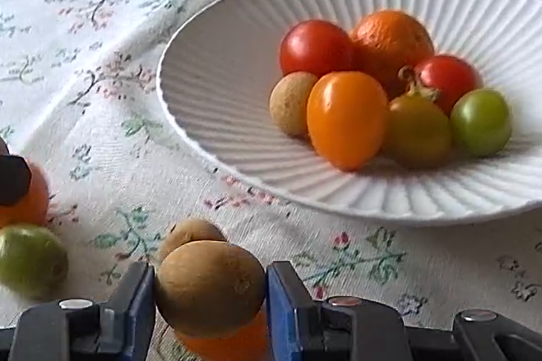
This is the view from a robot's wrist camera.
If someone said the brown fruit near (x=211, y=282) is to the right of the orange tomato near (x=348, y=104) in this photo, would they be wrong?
Yes.
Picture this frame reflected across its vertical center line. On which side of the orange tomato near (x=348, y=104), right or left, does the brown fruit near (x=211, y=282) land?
Right.
